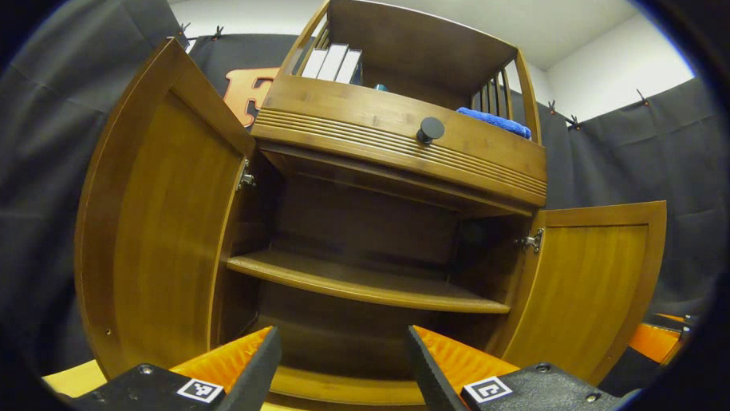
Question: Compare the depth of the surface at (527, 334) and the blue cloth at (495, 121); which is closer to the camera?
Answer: The surface at (527, 334)

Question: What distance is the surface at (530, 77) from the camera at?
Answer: 48.7 centimetres

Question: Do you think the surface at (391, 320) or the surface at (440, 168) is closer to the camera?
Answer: The surface at (440, 168)

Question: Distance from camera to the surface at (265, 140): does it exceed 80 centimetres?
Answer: No

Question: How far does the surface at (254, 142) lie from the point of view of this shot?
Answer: 37.3 centimetres

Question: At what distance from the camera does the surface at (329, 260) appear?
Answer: 70.9 centimetres

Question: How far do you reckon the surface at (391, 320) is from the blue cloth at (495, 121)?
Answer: 68.2 centimetres

